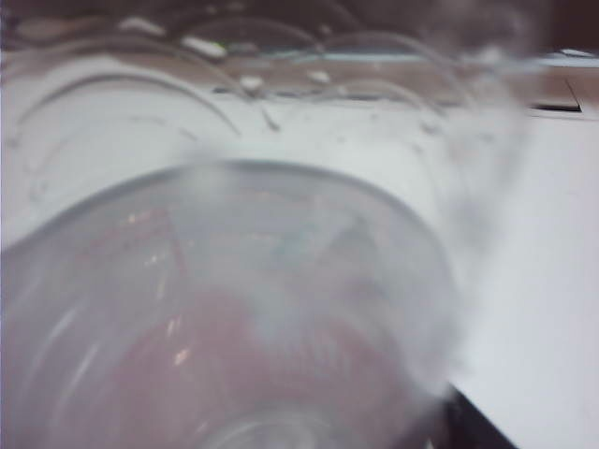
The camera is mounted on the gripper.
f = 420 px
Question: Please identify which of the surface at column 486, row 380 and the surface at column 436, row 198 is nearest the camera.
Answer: The surface at column 486, row 380

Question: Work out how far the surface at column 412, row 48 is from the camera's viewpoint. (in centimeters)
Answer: 52.0 centimetres

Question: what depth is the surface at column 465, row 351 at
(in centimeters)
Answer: 20.1 centimetres

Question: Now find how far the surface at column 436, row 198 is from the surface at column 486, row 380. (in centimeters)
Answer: 14.8 centimetres

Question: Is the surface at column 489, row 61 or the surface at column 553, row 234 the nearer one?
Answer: The surface at column 553, row 234

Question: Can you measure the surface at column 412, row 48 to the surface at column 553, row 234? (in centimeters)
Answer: 33.5 centimetres

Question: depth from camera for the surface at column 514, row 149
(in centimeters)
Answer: 36.3 centimetres

